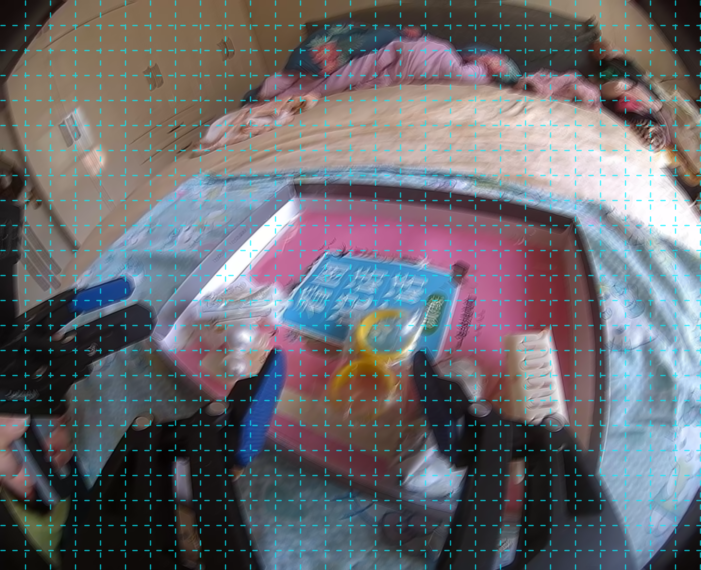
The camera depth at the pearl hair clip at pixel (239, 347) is 155 millimetres.
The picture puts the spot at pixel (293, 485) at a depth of 118 millimetres.
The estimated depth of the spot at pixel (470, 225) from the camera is 223 millimetres.
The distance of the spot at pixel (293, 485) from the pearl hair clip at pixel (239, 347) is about 90 millimetres.
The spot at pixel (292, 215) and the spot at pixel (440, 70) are 1195 millimetres apart.
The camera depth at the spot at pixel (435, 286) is 191 millimetres.
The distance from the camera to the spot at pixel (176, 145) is 1652 millimetres.
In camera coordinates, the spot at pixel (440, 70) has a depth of 883 millimetres.
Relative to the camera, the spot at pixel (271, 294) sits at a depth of 195 millimetres.
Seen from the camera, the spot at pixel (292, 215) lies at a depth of 303 millimetres.
